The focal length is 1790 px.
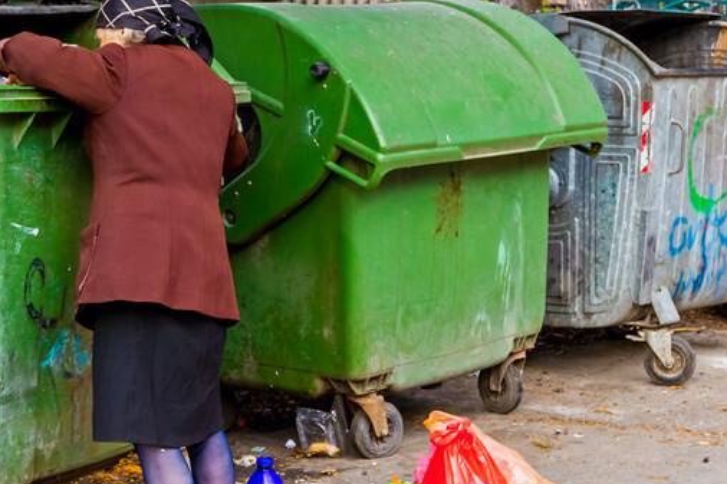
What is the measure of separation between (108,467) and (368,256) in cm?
136

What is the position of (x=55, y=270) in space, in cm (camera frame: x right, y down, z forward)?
(-80, 7, 465)

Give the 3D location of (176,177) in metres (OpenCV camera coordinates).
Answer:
(-0.46, -0.16, 4.43)

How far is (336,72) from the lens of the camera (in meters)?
5.88

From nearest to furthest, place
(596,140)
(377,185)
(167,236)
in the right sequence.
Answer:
1. (167,236)
2. (377,185)
3. (596,140)

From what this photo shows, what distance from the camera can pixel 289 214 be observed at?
6.09m

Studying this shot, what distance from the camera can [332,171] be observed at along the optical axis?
5887 mm

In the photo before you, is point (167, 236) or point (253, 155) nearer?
point (167, 236)

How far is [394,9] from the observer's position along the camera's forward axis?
257 inches

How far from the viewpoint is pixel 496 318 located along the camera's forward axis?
263 inches

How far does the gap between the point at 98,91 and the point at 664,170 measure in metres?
3.66

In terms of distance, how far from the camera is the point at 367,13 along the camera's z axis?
20.9 ft

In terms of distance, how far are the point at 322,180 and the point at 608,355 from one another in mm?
2773

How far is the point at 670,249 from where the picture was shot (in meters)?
7.58

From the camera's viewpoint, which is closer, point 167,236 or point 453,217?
point 167,236

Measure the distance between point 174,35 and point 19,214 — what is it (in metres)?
0.60

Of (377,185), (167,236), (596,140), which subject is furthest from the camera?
(596,140)

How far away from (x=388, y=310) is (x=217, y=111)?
5.61 feet

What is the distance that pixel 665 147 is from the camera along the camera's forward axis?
750 centimetres

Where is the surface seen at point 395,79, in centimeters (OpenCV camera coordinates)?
(11, -55, 606)

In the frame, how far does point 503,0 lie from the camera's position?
482 inches

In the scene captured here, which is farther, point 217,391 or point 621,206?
point 621,206

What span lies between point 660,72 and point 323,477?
2.46 meters
